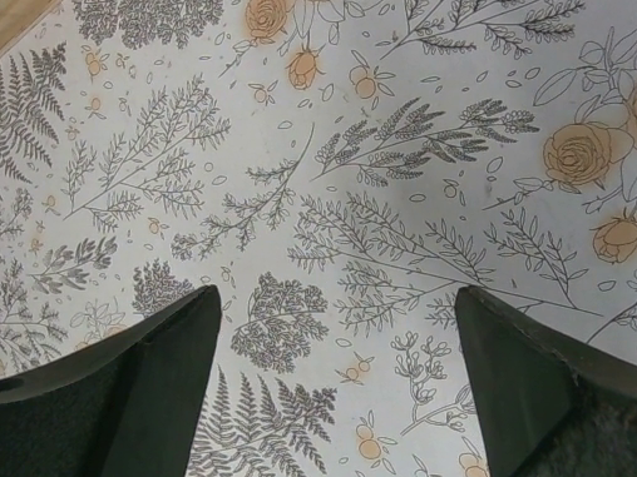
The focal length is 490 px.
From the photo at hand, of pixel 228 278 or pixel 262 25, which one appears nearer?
pixel 262 25

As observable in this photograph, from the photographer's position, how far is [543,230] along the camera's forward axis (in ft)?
0.698

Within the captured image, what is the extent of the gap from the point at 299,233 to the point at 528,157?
125 mm

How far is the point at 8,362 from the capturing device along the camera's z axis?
1.411 ft

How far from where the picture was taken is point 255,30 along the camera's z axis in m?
0.272

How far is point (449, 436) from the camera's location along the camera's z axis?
0.245 m

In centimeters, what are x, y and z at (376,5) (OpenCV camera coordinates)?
(2.9, -11.4, 23.8)

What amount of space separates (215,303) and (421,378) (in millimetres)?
139

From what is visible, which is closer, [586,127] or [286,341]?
[586,127]

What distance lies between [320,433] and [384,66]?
204 millimetres

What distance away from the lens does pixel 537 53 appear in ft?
0.674

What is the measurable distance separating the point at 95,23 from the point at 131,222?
0.443ft

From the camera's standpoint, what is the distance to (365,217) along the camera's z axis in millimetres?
253

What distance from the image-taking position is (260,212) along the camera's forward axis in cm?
28.5

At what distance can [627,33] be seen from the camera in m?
0.189

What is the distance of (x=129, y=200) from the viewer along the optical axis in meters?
0.335

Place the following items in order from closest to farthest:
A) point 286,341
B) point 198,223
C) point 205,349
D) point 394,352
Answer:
1. point 205,349
2. point 394,352
3. point 286,341
4. point 198,223

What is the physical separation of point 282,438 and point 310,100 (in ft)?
0.650

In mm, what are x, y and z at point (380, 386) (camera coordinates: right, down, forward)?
(33, 79, 261)

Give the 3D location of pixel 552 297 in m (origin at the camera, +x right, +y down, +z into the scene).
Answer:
(0.104, 0.026, 0.214)

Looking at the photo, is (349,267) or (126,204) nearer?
(349,267)

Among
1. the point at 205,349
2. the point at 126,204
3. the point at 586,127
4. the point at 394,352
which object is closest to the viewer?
the point at 205,349

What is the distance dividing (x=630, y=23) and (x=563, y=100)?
3.7 centimetres
